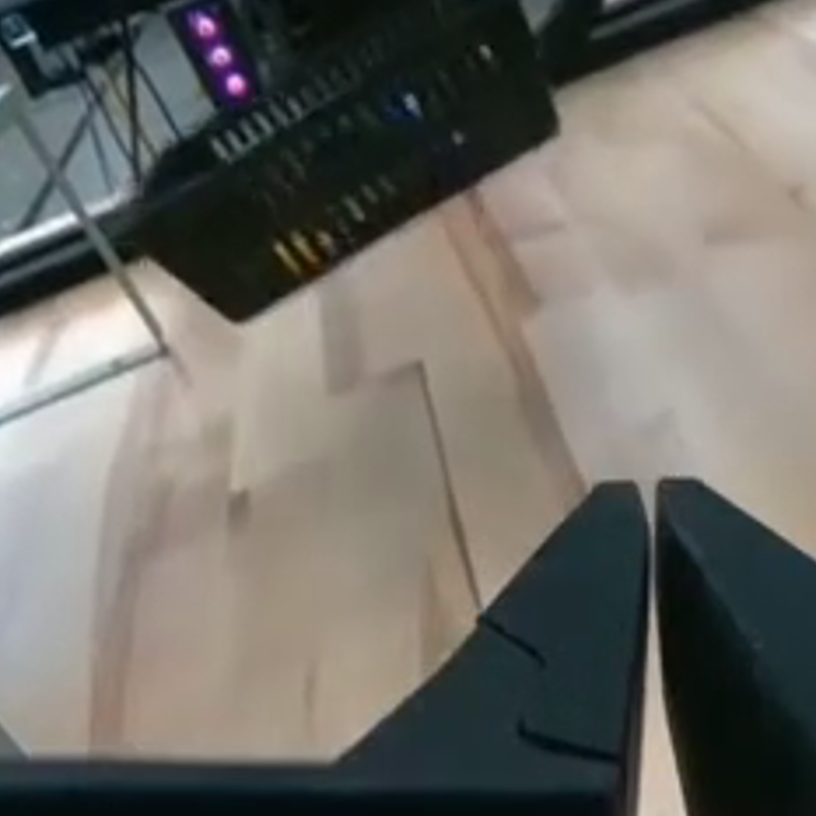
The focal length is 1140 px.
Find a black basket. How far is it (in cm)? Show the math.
Position in the image: (408, 106)
Edges: (155, 259), (530, 32)
Size in pixels = sqrt((530 - 155)^2 + (259 - 32)^2) = 438 px
Actual size: about 16.2 cm
Depth = focal length * actual size / size in pixels = 1140 * 16.2 / 438 = 42.2 cm
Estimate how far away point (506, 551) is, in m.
0.36
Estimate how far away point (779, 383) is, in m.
0.39
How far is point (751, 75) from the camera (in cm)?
65.0
